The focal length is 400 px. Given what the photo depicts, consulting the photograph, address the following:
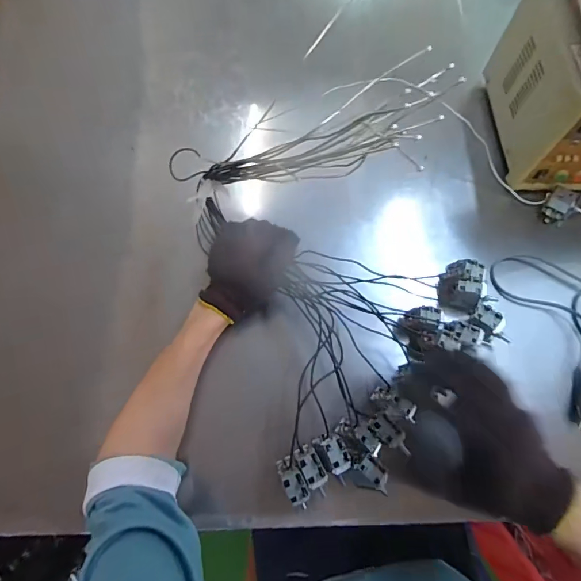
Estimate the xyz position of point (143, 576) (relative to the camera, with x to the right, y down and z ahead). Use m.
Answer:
(-0.118, 0.229, 0.316)

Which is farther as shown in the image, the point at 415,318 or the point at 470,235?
the point at 470,235

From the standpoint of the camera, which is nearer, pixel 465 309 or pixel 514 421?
pixel 514 421

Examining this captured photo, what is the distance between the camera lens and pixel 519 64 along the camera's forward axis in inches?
24.03

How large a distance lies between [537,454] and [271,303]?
0.342 metres

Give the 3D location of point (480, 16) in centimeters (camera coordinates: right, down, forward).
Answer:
(59.8, -86.2, 124.3)

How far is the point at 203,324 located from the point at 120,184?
0.515 metres

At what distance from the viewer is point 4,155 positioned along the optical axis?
697 millimetres

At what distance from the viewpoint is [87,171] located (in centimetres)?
80.5

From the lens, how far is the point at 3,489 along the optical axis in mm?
646

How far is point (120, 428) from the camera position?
0.439 meters

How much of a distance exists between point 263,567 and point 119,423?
1.103 ft

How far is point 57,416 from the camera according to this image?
0.747m

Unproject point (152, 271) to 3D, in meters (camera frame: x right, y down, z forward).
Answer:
(-0.319, -0.045, 0.915)

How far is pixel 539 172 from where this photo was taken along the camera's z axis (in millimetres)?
611

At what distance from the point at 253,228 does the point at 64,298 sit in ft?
1.596

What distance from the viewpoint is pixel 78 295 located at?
81.1 centimetres

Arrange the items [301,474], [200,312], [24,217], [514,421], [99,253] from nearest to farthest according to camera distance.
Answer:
1. [514,421]
2. [301,474]
3. [200,312]
4. [24,217]
5. [99,253]

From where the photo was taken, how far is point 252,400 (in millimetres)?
530

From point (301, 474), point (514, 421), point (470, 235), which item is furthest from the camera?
point (470, 235)

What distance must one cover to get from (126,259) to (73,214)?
140mm

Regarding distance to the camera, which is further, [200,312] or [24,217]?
[24,217]

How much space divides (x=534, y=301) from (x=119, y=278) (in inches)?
31.37
